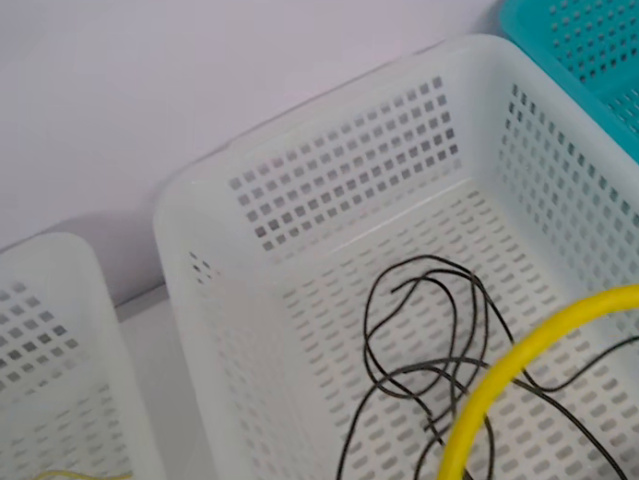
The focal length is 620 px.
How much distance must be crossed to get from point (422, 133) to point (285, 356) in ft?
0.59

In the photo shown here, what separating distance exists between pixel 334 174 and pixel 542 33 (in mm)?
189

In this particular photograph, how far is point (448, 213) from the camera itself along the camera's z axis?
0.47 m

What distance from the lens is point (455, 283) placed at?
43.6cm

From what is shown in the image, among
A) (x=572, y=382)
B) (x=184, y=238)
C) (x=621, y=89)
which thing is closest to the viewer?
(x=572, y=382)

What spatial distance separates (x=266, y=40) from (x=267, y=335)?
0.19 m

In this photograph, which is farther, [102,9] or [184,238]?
[184,238]

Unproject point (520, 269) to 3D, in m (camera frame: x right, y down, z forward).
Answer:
(0.145, 0.019, 0.428)

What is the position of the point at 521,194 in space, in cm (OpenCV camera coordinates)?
(15.0, -3.2, 44.1)

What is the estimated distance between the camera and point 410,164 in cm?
46.7

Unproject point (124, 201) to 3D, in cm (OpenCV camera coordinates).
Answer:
(-13.5, -2.7, 47.6)

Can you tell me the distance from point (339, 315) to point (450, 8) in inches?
8.84

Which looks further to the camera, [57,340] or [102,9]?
[57,340]

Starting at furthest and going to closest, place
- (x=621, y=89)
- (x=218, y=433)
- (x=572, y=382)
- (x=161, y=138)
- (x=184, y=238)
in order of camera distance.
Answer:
(x=621, y=89)
(x=161, y=138)
(x=184, y=238)
(x=572, y=382)
(x=218, y=433)

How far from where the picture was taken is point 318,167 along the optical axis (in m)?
0.45

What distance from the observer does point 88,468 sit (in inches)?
17.46

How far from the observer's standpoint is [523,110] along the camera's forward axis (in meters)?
0.41

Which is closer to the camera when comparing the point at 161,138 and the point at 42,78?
the point at 42,78

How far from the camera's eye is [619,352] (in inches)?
14.62

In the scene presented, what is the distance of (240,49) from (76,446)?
0.893 ft

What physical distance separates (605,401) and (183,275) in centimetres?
26.4

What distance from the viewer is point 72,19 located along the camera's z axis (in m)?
0.38

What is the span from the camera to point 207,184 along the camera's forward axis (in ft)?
1.40
